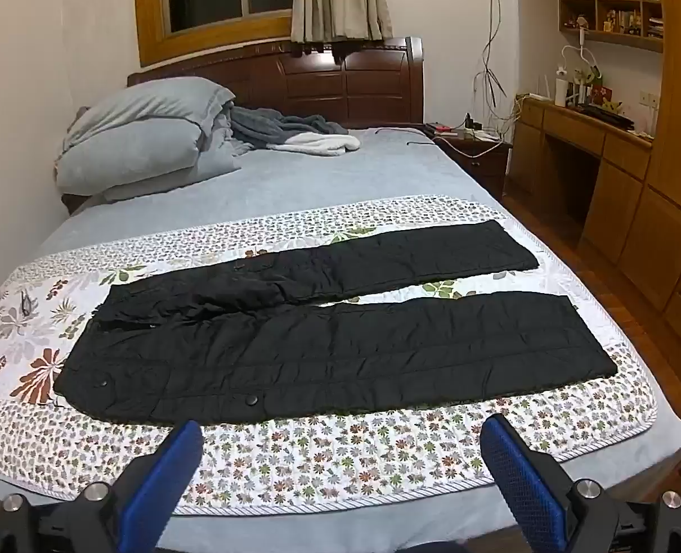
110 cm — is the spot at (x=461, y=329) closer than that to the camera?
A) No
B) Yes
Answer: B
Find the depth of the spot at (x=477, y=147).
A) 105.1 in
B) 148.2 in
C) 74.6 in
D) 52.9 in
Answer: C
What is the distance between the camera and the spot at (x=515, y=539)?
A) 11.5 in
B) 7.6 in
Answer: A
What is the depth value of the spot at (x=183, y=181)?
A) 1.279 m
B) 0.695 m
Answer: A
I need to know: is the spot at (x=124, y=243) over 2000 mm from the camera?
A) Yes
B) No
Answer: B
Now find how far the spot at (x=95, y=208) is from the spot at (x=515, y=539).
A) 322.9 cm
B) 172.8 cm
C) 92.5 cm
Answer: B
